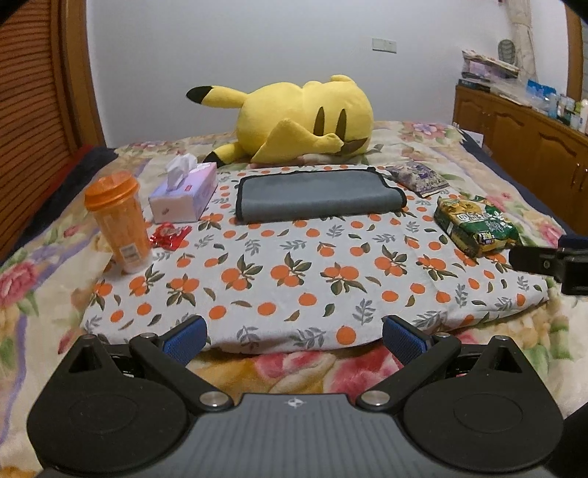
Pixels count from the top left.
1. Range to the spot at pixel column 185, row 70? Reply in plain English.
Relative to the camera, the spot at pixel column 185, row 70 sits at a depth of 134.1 centimeters.
2. How distant is the spot at pixel column 185, row 70 from the spot at pixel column 427, row 200? Reply in plain English.
Going straight from the spot at pixel column 427, row 200 to the spot at pixel column 185, row 70 covers 166.7 centimeters.
3. If you measured straight from the spot at pixel column 265, row 250 to the spot at pixel column 210, row 54 with a ruler, what would you get? Reply in plain English.
Straight-line distance, the spot at pixel column 265, row 250 to the spot at pixel column 210, row 54: 161.6 centimeters.
